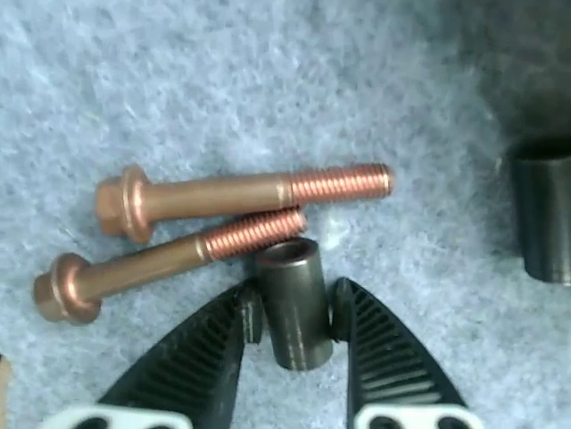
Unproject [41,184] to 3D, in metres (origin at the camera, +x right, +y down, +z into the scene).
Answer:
(-0.070, -0.008, 0.112)

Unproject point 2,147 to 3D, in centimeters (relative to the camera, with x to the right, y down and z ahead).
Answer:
(-7.9, -1.8, 10.8)

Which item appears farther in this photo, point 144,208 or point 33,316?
point 33,316

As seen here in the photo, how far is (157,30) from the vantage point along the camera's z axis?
0.099 meters

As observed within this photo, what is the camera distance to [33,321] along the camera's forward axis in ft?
0.410

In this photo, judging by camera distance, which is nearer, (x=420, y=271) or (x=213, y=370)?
(x=213, y=370)

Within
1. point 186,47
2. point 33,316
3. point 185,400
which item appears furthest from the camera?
point 33,316

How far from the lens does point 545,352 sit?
0.127m

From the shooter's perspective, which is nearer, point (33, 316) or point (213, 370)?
point (213, 370)

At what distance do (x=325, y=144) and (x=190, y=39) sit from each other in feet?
0.138

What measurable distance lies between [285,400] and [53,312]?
76 mm

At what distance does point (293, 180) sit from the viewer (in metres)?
0.103

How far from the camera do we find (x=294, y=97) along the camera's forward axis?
103 mm

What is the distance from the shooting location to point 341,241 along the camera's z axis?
0.116 meters

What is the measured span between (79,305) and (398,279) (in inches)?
3.55

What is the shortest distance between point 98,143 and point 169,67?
0.028m

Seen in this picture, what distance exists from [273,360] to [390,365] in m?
0.052

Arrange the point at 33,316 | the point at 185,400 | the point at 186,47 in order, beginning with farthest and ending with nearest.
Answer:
the point at 33,316 > the point at 186,47 > the point at 185,400

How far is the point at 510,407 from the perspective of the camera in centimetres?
13.4

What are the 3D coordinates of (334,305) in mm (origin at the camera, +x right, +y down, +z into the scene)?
(11, 25, 111)

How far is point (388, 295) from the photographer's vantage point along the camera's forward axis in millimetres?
121

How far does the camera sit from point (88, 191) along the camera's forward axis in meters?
0.112

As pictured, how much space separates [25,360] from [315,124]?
0.119 metres
